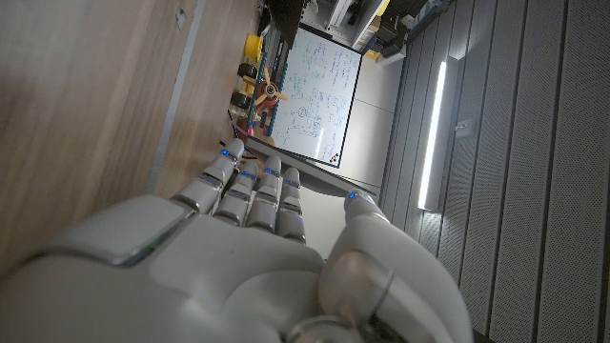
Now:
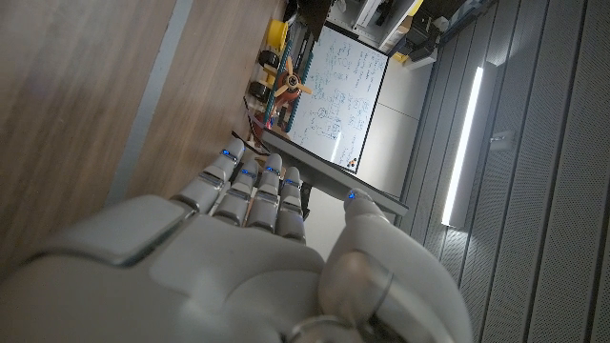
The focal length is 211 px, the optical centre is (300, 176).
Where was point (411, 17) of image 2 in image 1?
[379, 17]
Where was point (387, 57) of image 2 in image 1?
[360, 55]
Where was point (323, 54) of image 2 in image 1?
[300, 55]
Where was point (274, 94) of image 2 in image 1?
[255, 103]
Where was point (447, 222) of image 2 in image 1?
[423, 206]
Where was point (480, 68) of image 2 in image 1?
[444, 62]
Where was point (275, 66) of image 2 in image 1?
[254, 76]
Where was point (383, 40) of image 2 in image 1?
[356, 39]
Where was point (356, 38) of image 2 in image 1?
[330, 38]
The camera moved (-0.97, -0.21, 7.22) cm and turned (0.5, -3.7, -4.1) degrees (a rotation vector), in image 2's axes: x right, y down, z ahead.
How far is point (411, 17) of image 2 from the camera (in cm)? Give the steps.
Same point in image 1: (379, 17)
Lens distortion: small, but non-square pixels can throw off triangulation
Depth ~ 196.1 cm
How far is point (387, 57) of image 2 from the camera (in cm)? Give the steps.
Same point in image 1: (360, 55)
Lens distortion: small, but non-square pixels can throw off triangulation
Depth ~ 217.8 cm
